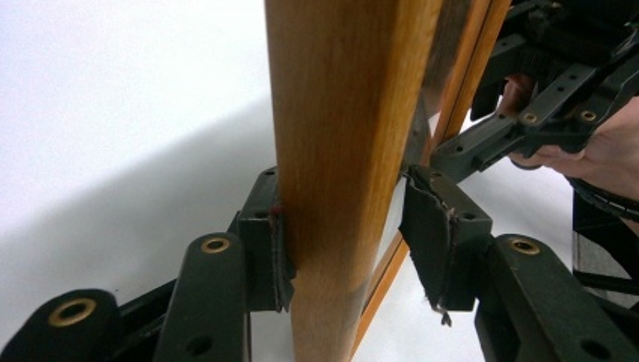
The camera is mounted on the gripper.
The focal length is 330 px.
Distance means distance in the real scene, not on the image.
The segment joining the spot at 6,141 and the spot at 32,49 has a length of 0.077 metres.
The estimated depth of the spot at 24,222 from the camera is 0.147 metres.
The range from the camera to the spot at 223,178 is 0.202 metres.
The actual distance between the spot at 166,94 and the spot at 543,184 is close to 0.377 metres.
